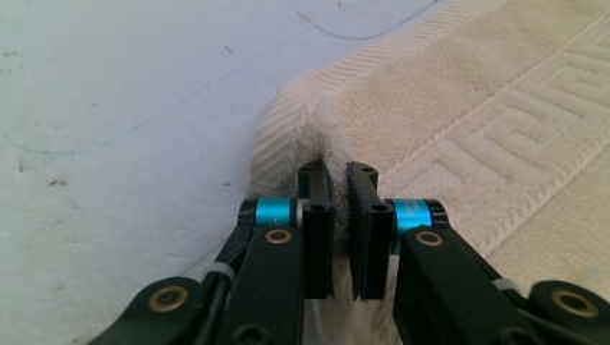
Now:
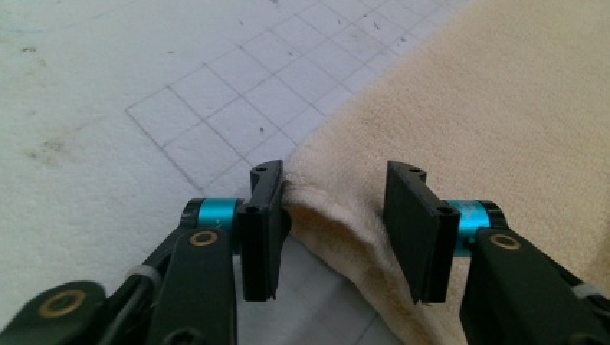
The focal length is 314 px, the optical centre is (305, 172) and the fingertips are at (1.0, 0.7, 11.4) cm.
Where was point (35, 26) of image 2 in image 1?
[66, 144]
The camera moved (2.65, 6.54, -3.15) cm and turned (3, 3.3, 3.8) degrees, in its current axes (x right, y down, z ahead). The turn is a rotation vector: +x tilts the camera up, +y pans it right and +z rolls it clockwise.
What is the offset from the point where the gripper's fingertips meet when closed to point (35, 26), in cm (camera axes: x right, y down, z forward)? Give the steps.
Match in image 1: (66, 144)
Lens distortion: small
Without the rotation = (66, 144) rotated by (-3, -3.3, -3.8) degrees = (36, 177)
Disparity in y = 177 − 26 = 151 px
Pixels from centre = 177 − 172 = 5 px
Depth = (focal length × move down − pixels from centre × move ahead) / disparity = (314 × 6.54 − 5 × (-3.15)) / 151 = (2053.56 − (-15.75)) / 151 = 2069.31 / 151 = 13.7 cm
Right of the camera ≈ -11.9 cm
Down from the camera ≈ -6.5 cm
Offset = (right, down, depth) − fingertips = (-11.9, -6.5, 13.7) − (1.0, 0.7, 11.4) = (-12.9, -7.2, 2.3) cm
Would the fingertips close on that exact spot? no
